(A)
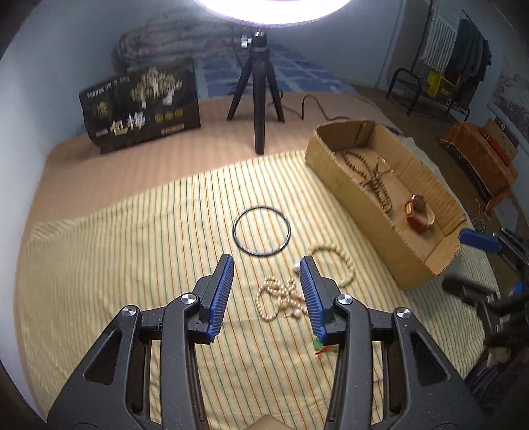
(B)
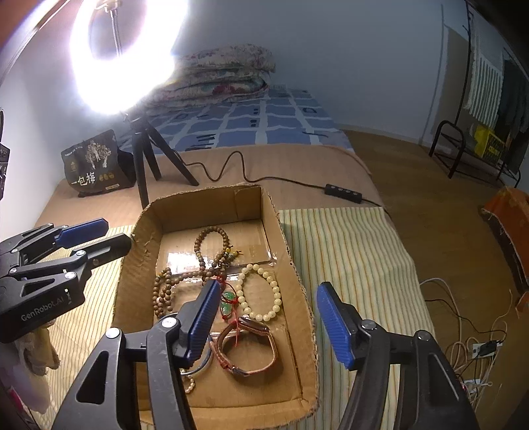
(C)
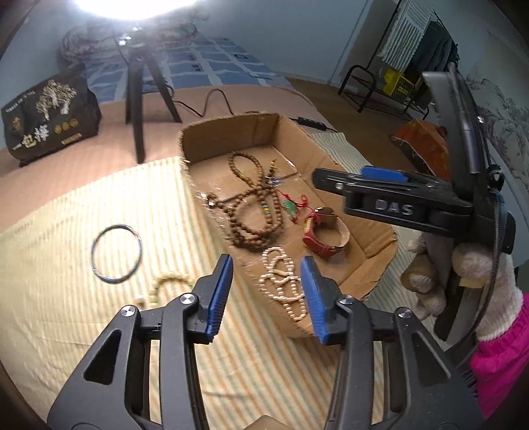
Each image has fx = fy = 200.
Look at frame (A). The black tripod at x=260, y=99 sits 290 millimetres from the camera.
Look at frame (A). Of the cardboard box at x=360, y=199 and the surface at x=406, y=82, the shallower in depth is the cardboard box at x=360, y=199.
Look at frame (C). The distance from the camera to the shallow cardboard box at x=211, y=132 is 252 millimetres.
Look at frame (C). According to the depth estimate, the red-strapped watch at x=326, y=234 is 251 millimetres from the camera.
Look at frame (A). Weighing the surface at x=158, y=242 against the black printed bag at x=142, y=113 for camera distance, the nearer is the surface at x=158, y=242.
